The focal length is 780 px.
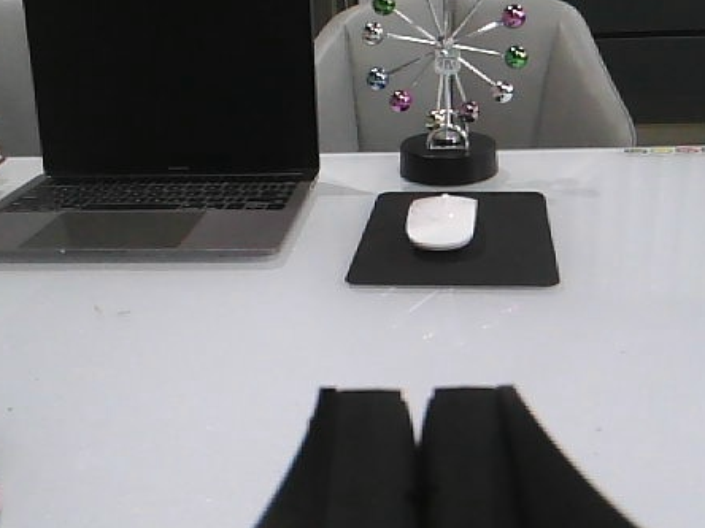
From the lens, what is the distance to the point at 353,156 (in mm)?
906

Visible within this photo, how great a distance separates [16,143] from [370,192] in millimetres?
734

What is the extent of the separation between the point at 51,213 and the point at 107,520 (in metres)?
0.439

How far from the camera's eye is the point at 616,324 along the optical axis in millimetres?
524

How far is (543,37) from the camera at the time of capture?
0.995 m

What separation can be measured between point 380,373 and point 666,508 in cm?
18.4

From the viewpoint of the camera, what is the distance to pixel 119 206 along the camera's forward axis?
762mm

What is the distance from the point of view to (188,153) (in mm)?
849

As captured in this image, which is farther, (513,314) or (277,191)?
(277,191)

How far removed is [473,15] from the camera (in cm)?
106.2

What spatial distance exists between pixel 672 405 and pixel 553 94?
632mm

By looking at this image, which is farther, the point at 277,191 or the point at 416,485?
the point at 277,191

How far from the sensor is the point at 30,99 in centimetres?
126.1

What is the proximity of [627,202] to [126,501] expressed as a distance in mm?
527

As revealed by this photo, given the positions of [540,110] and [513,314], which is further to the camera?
[540,110]

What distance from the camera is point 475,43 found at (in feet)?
3.352

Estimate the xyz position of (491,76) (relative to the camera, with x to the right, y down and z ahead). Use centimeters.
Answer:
(18.4, -24.8, 101.7)

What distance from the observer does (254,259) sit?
2.148 feet

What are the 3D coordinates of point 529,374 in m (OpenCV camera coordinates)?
(0.108, 0.068, 0.475)

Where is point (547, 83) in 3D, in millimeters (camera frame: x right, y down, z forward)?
(253, -235, 996)

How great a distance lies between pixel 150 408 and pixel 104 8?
50.7cm

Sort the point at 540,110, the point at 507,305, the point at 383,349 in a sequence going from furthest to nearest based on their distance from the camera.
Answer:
the point at 540,110, the point at 507,305, the point at 383,349

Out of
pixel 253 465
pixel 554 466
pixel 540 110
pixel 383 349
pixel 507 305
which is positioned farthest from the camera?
pixel 540 110
